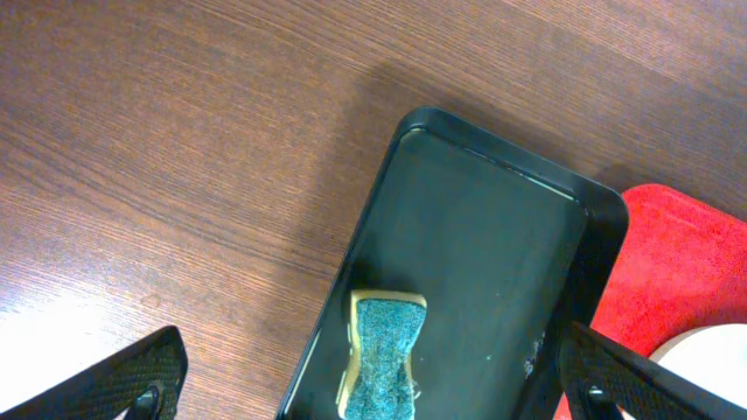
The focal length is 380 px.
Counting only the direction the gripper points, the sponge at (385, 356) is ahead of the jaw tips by 12.4 centimeters.
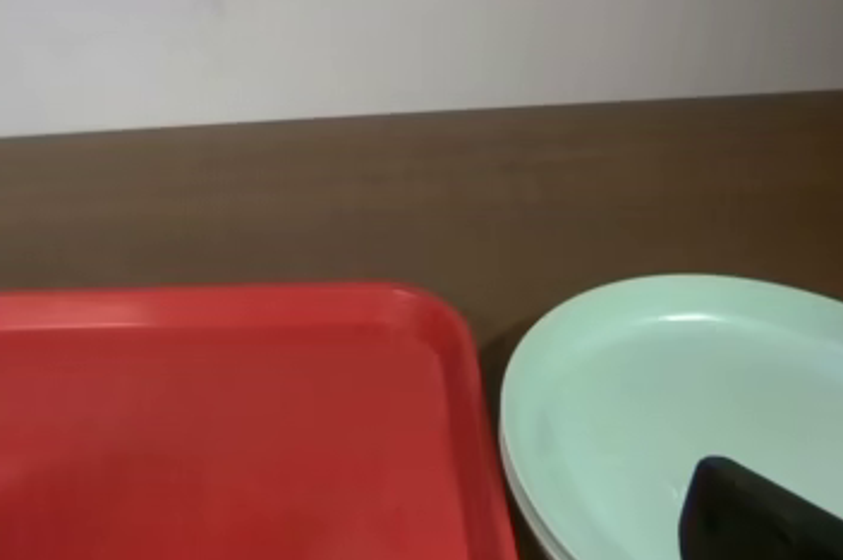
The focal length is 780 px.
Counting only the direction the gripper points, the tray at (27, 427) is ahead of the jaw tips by 19.5 centimeters.
